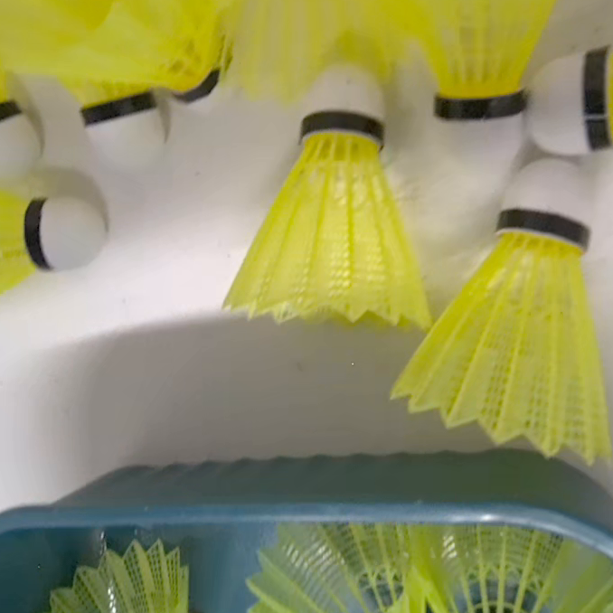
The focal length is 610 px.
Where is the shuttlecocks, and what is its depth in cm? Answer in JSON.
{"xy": [332, 238], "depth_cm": 17.4}
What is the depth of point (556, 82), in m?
0.168
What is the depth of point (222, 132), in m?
0.219
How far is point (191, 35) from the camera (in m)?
0.172
